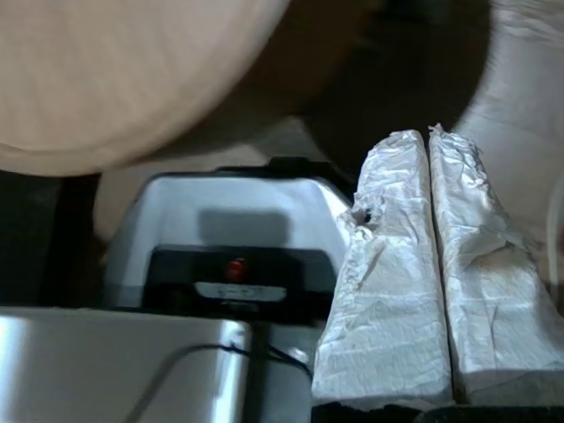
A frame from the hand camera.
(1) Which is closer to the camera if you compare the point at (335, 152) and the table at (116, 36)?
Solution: The table at (116, 36).
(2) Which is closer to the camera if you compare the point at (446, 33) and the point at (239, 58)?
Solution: The point at (239, 58).
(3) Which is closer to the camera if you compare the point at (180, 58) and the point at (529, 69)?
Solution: The point at (180, 58).
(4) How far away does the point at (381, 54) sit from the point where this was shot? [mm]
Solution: 855mm.
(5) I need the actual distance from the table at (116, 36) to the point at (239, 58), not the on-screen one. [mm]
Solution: 89mm.
